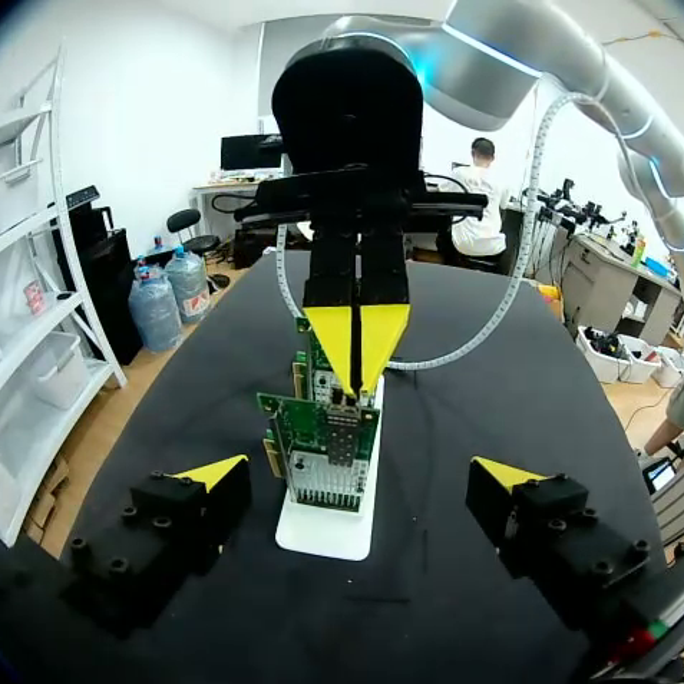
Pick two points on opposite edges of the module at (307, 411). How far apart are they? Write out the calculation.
Real size ≈ 6.5 cm
Edges: (258, 401), (378, 427)
Size in the image = √((378 − 258)² + (427 − 401)²) = 123 px
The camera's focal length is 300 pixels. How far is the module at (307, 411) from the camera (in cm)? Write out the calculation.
Depth = focal length × real size / size in the image = 300 × 6.5 / 123 = 15.9 cm
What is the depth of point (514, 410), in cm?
35.0
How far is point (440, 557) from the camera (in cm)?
21.0
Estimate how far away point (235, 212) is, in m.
0.151
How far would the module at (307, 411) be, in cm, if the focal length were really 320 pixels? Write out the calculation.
Depth = focal length × real size / size in the image = 320 × 6.5 / 123 = 16.9 cm
